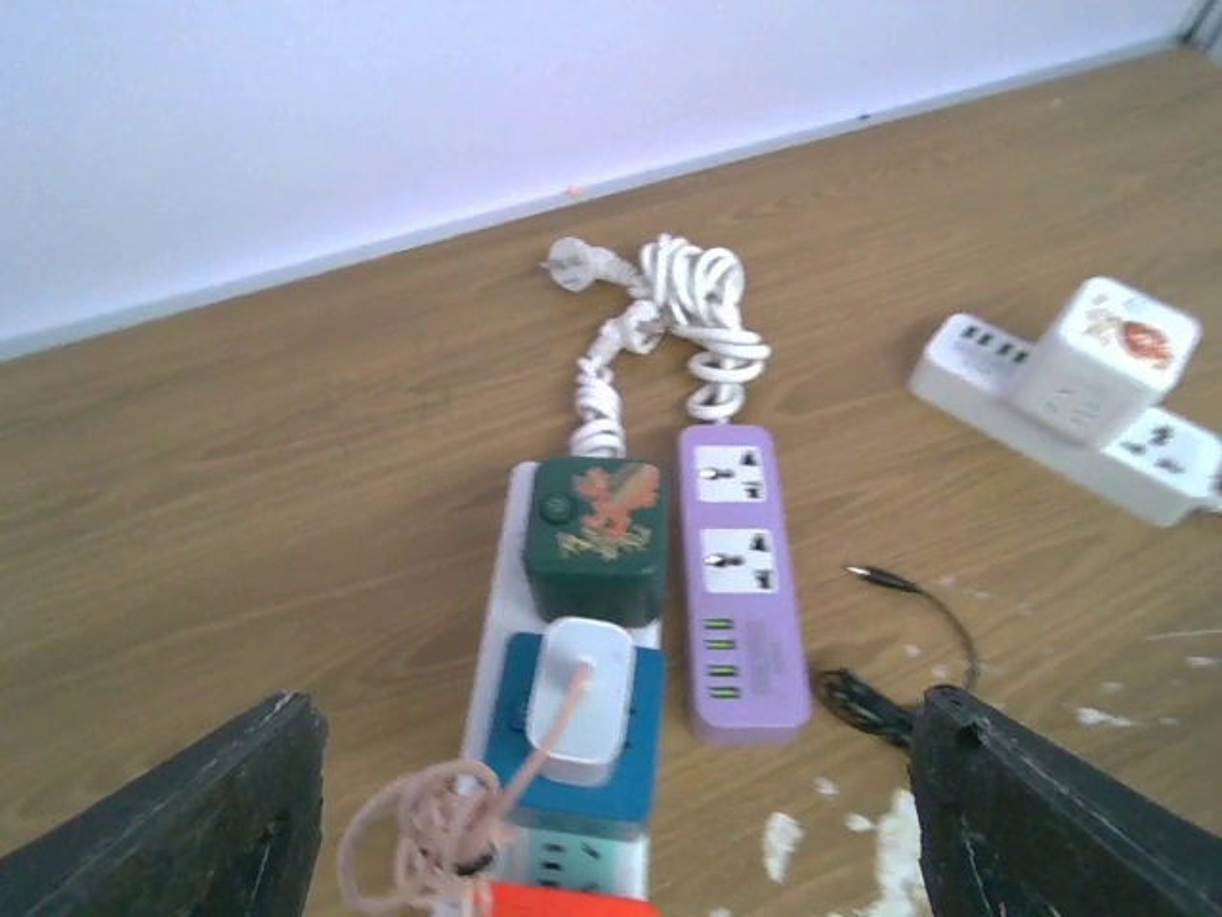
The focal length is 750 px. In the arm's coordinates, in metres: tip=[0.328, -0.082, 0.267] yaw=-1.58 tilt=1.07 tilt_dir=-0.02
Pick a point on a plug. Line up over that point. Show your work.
Plug: pixel (1110, 358)
Where the gripper would land: (599, 915)
Offset right in the picture ≈ 0.239 m
Offset up in the picture ≈ 0.216 m
Picture right, in the arm's axes = (cos(yaw), sin(yaw)) = (cos(-1.58), sin(-1.58)) = (-0.009, -1.000)
Picture up, in the arm's axes = (-sin(yaw), cos(yaw)) = (1.000, -0.009)
Move = offset right · picture right + offset up · picture up = 0.239 · (-0.009, -1.000) + 0.216 · (1.000, -0.009) = (0.214, -0.241) m
New position = tip + move = (0.328, -0.082) + (0.214, -0.241) = (0.542, -0.323) m
Length of the move = √(0.214² + (-0.241)²) = 0.322 m
Lined up to begin with (within 0.02 m)? 0.322 ≥ 0.02, so no
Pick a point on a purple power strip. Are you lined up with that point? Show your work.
Purple power strip: pixel (749, 679)
Where the gripper would land: (599, 915)
Offset right in the picture ≈ 0.064 m
Offset up in the picture ≈ 0.086 m
Picture right, in the arm's axes = (cos(yaw), sin(yaw)) = (cos(-1.58), sin(-1.58)) = (-0.009, -1.000)
Picture up, in the arm's axes = (-sin(yaw), cos(yaw)) = (1.000, -0.009)
Move = offset right · picture right + offset up · picture up = 0.064 · (-0.009, -1.000) + 0.086 · (1.000, -0.009) = (0.085, -0.065) m
New position = tip + move = (0.328, -0.082) + (0.085, -0.065) = (0.413, -0.147) m
Length of the move = √(0.085² + (-0.065)²) = 0.107 m
Lined up (within 0.02 m)? 0.107 ≥ 0.02, so no
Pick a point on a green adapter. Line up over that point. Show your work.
Green adapter: pixel (600, 511)
Where the gripper would land: (599, 915)
Offset right in the picture ≈ -0.001 m
Offset up in the picture ≈ 0.134 m
Picture right, in the arm's axes = (cos(yaw), sin(yaw)) = (cos(-1.58), sin(-1.58)) = (-0.009, -1.000)
Picture up, in the arm's axes = (-sin(yaw), cos(yaw)) = (1.000, -0.009)
Move = offset right · picture right + offset up · picture up = -0.001 · (-0.009, -1.000) + 0.134 · (1.000, -0.009) = (0.134, 0.000) m
New position = tip + move = (0.328, -0.082) + (0.134, 0.000) = (0.462, -0.082) m
Length of the move = √(0.134² + 0.000²) = 0.134 m
Lined up to begin with (within 0.02 m)? 0.134 ≥ 0.02, so no
